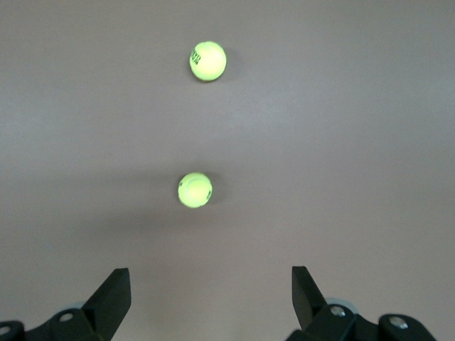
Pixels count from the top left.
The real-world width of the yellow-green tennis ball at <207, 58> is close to 6.7 centimetres.
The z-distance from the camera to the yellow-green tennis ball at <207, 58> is 49.5 centimetres.
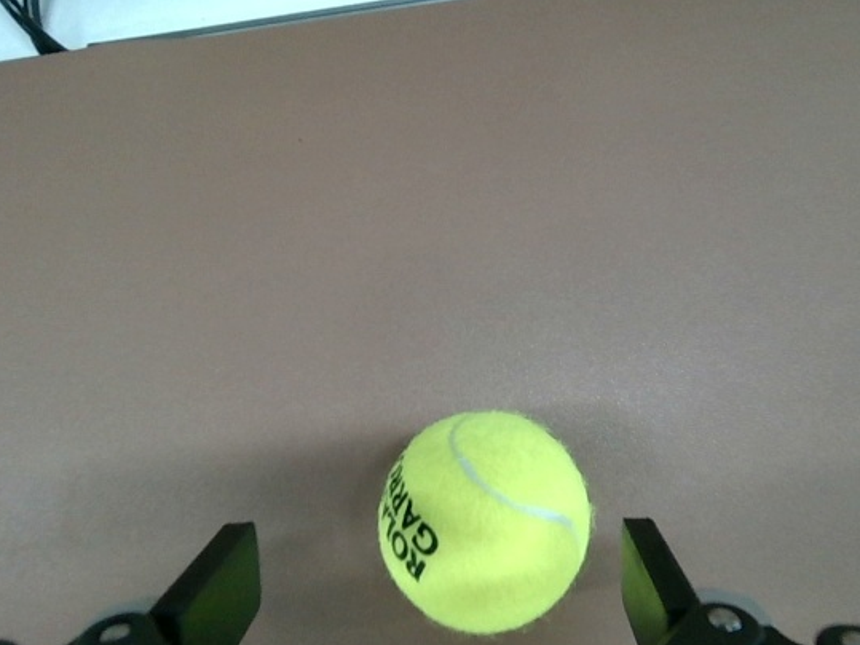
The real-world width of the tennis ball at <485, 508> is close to 6.7 centimetres.
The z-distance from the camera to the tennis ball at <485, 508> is 17.9 centimetres.
